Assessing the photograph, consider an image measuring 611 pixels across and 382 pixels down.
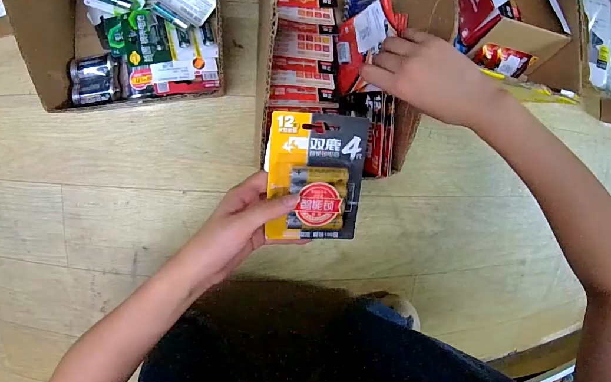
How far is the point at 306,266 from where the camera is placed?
505mm

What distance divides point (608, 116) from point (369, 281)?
0.679m

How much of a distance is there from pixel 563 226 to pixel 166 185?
44.5 centimetres

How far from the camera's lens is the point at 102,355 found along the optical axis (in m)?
0.250

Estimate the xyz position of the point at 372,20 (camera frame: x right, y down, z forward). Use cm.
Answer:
(7.8, -18.9, 37.1)

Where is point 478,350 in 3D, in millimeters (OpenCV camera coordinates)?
(358, 326, 629)

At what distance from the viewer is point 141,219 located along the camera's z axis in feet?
1.459

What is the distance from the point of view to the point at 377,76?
30.0 centimetres

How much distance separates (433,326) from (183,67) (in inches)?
22.45

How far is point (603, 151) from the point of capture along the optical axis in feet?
2.015

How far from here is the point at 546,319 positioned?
2.160 feet

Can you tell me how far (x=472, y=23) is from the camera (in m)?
0.408

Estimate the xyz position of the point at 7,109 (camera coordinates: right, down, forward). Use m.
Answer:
(-0.428, -0.111, 0.383)

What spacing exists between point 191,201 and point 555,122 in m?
0.671

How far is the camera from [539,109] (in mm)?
563

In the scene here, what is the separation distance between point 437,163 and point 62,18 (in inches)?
21.83

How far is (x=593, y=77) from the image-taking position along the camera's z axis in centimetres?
44.5

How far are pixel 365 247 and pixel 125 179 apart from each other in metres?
0.347
